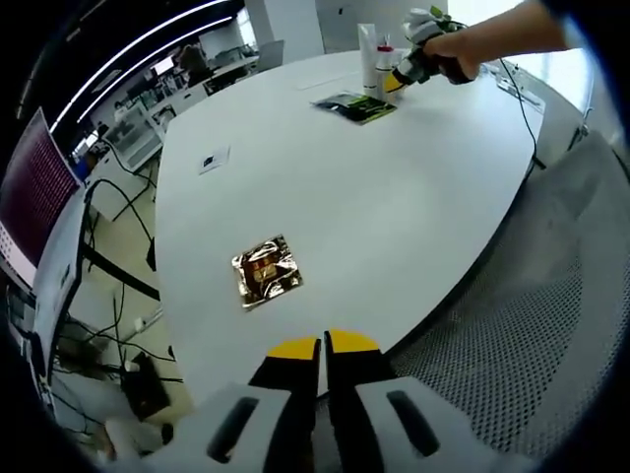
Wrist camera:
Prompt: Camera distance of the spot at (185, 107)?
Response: 154.1 centimeters

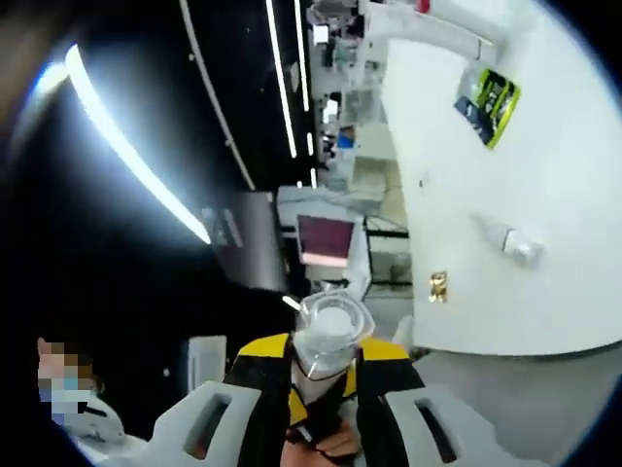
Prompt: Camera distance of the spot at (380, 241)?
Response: 200.0 centimeters

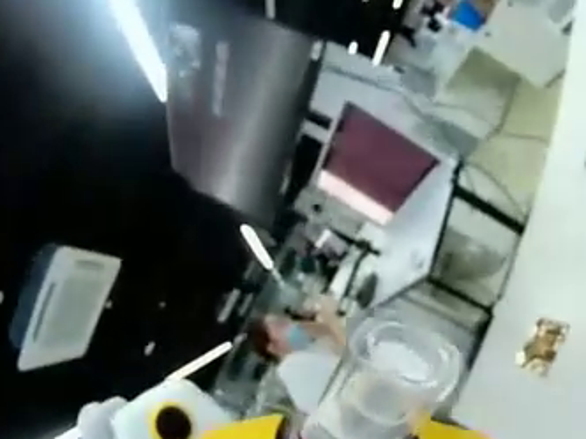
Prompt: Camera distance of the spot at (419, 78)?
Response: 355.3 centimeters

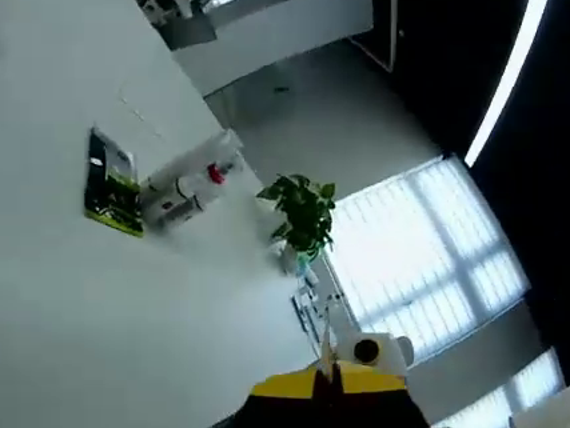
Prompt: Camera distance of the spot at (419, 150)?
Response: 281.1 centimeters

